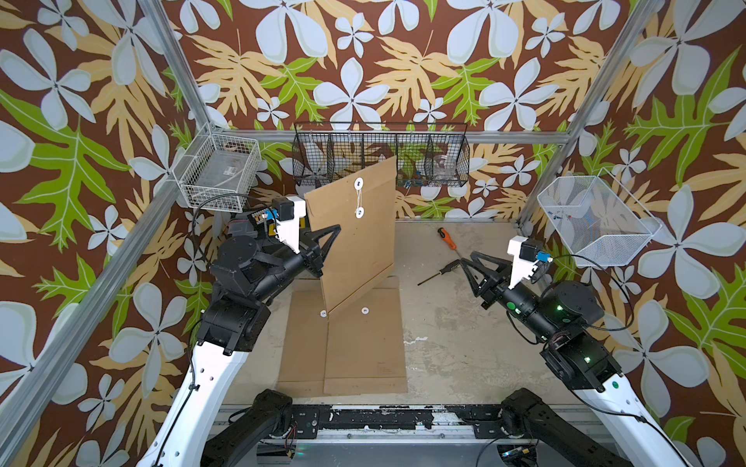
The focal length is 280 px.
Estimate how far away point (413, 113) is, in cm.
90.6
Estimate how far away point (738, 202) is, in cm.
51.1
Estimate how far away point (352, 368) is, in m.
0.847
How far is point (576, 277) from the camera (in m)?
0.943
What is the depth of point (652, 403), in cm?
67.6
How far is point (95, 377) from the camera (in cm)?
56.0
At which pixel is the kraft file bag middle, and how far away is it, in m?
(365, 348), 0.889 m
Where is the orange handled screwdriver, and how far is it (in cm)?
(447, 238), 114.0 cm
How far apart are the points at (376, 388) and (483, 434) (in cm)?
29.8
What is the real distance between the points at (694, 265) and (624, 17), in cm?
63.5
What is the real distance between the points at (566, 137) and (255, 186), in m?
1.134
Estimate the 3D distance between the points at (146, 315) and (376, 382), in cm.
61.2
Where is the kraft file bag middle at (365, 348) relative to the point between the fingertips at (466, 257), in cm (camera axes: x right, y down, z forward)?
-21.7, 29.5, 29.5
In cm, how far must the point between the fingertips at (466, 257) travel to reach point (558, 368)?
24.4
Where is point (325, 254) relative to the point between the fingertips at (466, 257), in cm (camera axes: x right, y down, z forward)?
-28.6, -0.6, -4.7
